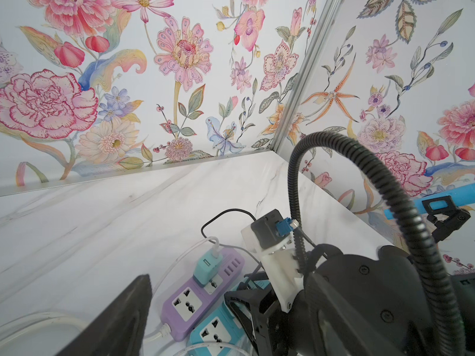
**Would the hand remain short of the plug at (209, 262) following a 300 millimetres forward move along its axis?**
no

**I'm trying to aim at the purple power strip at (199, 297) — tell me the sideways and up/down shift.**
46 millimetres to the left and 209 millimetres down.

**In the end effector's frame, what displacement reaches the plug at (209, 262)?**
Go 31 millimetres to the left, 165 millimetres down and 154 millimetres forward.

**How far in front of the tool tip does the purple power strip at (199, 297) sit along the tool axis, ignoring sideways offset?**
Still 130 millimetres.

